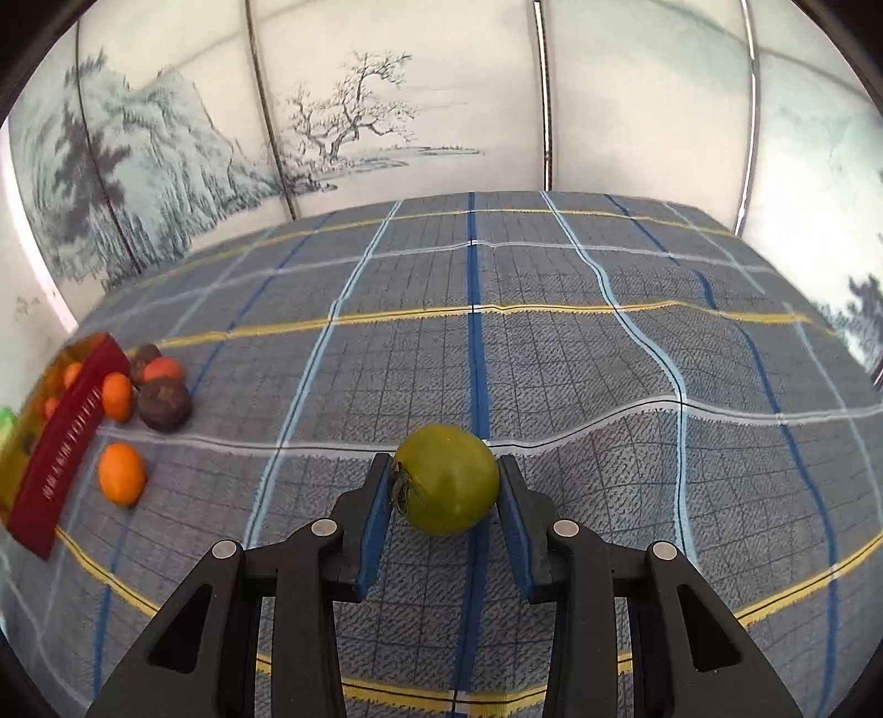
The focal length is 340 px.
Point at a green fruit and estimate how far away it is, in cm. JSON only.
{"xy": [446, 474], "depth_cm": 10.1}
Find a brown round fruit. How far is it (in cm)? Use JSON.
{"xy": [164, 400], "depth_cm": 16.9}
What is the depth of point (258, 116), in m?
0.423
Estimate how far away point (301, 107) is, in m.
0.426
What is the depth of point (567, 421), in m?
0.153
